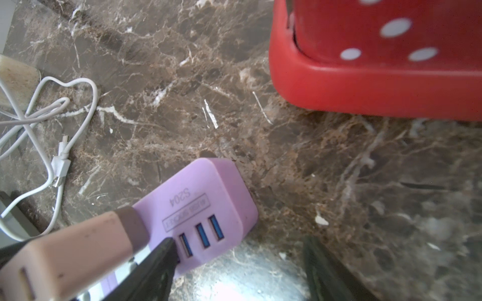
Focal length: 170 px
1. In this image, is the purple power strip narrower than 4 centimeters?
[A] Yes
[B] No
[B] No
